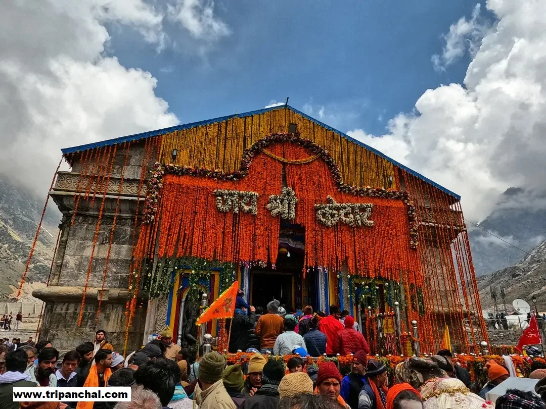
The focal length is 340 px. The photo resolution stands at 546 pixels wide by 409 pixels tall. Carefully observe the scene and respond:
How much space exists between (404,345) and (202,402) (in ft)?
26.0

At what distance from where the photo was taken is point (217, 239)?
11672 mm

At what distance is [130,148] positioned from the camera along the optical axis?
42.2 ft

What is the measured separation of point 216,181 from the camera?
12.5 meters

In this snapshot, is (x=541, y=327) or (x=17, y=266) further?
(x=17, y=266)

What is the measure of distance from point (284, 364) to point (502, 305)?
55196 mm

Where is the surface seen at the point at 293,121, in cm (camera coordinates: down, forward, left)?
(-348, 1445, -86)

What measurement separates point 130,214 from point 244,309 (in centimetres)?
591

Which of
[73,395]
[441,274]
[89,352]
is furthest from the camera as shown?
[441,274]

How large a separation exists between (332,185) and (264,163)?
284 cm

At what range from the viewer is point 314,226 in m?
12.8

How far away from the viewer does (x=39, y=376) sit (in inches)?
167

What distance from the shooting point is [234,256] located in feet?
38.4

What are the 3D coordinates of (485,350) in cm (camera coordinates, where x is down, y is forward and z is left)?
(348, 816, -506)

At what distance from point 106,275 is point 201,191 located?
414 centimetres

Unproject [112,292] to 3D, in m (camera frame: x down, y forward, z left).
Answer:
(2.80, 10.88, 5.09)

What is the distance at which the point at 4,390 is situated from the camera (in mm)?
3039

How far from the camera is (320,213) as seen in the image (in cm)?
1285

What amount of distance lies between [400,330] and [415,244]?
487 centimetres

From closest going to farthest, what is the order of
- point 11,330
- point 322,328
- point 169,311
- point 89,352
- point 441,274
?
point 89,352, point 322,328, point 169,311, point 441,274, point 11,330

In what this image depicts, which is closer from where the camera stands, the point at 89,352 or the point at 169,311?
the point at 89,352

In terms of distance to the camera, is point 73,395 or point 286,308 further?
point 286,308

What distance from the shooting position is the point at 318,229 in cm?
1278
